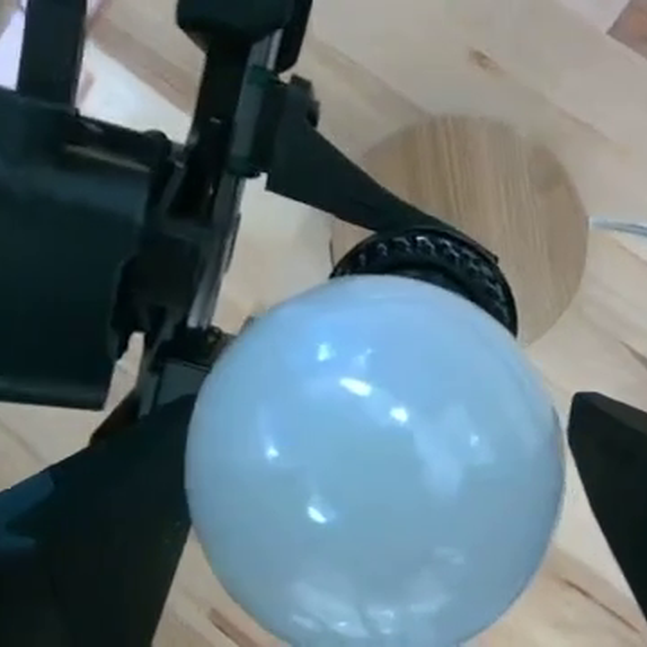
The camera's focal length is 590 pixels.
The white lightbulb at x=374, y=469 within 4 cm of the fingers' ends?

yes

